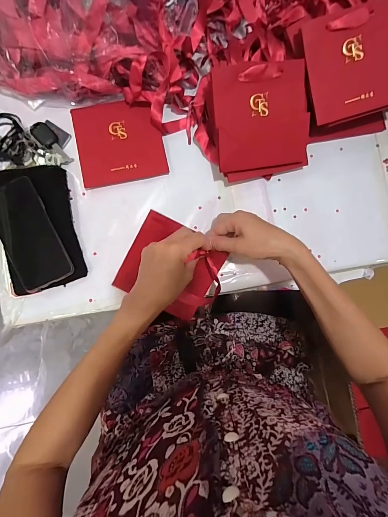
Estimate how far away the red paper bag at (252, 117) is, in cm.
42.0
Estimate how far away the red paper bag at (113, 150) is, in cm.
46.4
